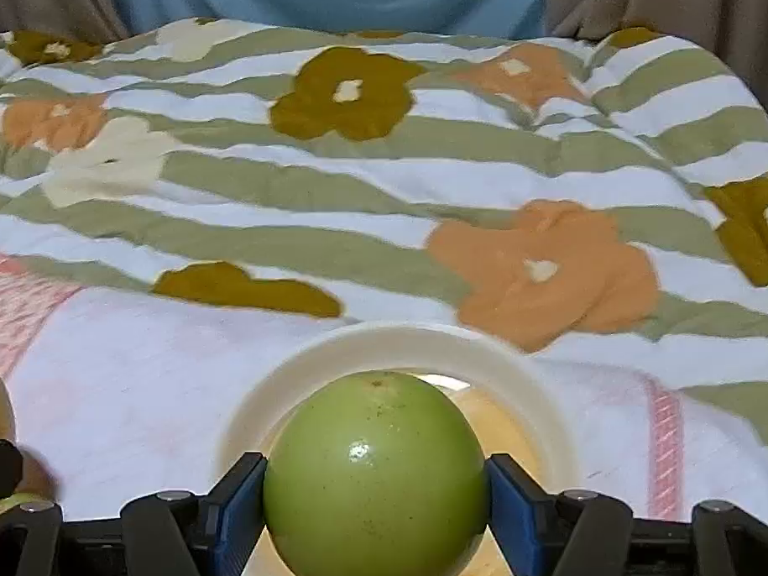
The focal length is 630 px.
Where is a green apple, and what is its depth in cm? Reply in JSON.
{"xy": [373, 477], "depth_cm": 11.5}
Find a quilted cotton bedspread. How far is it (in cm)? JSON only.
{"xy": [612, 204], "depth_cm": 76.1}
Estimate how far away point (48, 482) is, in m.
0.344
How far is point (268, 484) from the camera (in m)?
0.126
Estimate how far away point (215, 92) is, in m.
1.074
